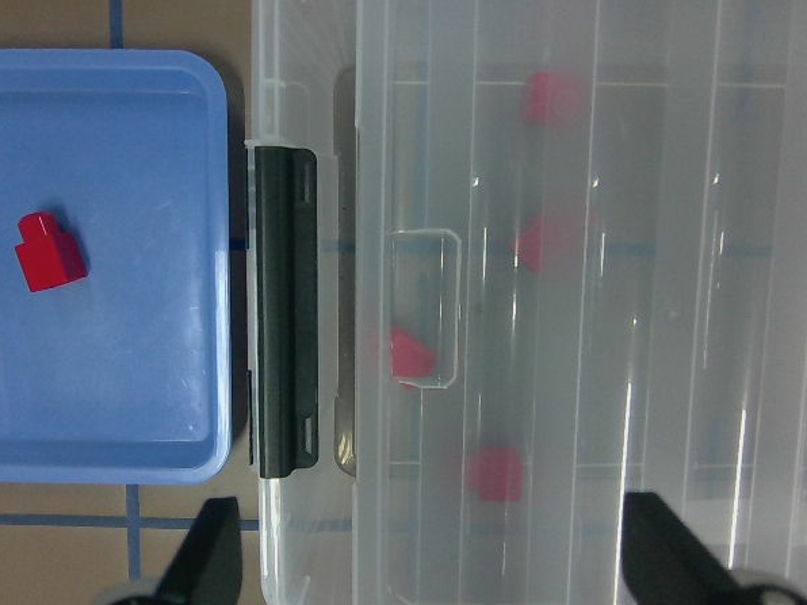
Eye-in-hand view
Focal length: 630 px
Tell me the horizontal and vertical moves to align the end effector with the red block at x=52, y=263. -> left 26 cm, up 4 cm
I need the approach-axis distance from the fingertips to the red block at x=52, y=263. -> 32 cm
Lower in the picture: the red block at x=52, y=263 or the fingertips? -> the fingertips
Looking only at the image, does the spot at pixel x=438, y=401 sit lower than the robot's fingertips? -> no
